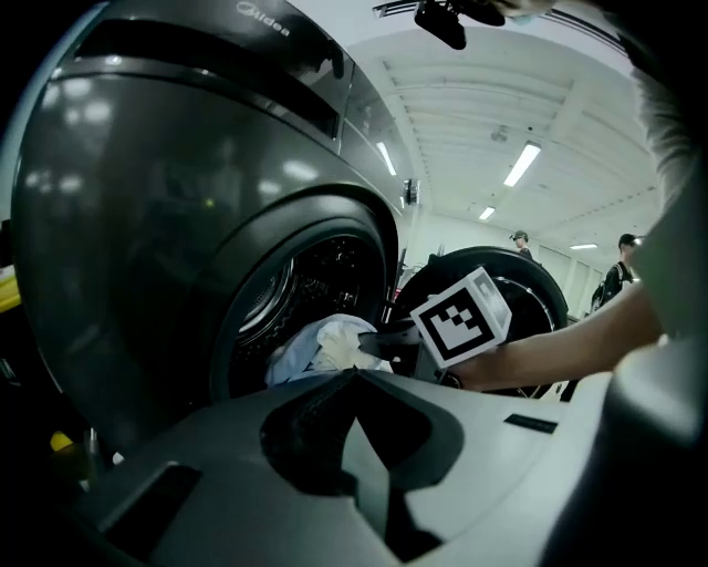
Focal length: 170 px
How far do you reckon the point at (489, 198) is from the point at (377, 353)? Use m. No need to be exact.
5.18m
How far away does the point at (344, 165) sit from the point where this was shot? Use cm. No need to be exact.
14cm
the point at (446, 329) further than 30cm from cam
no
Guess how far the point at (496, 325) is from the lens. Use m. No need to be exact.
0.11m
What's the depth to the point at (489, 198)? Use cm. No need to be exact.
327cm
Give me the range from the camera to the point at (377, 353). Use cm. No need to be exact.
24cm
